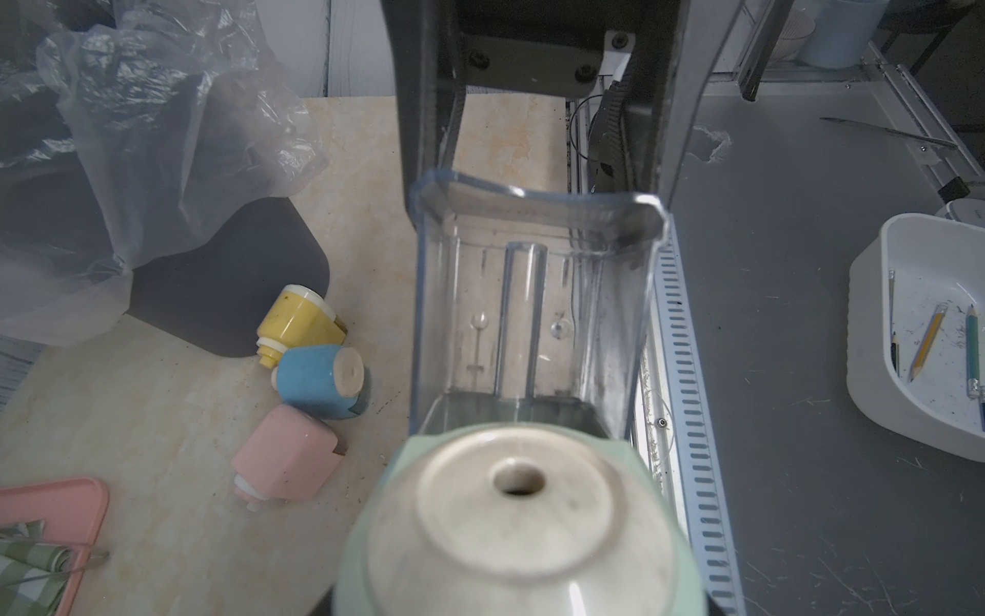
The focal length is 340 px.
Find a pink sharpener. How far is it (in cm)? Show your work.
Location: (285, 460)
Edges: (249, 436), (317, 490)
Apparent size = sqrt((317 - 249)^2 + (490 - 436)^2) = 87 px
True size ≈ 8.4 cm
Distance = focal length * true size / apparent size = 340 * 8.4 / 87 = 32.8 cm
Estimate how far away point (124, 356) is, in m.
0.44
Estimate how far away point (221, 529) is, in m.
0.35
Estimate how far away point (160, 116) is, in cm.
21.6
